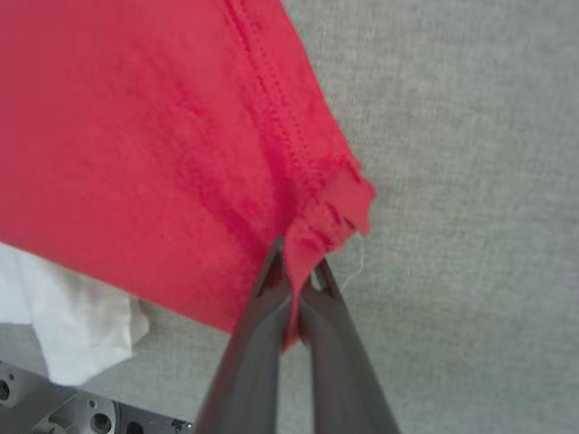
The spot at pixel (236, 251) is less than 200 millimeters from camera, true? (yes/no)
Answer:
Yes.
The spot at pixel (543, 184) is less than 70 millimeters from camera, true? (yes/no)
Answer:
No.
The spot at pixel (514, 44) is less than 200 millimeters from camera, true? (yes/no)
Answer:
Yes.
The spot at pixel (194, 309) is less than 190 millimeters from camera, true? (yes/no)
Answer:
Yes.
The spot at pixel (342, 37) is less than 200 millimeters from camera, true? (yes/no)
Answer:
Yes.
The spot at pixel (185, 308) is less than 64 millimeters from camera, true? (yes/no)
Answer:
No.
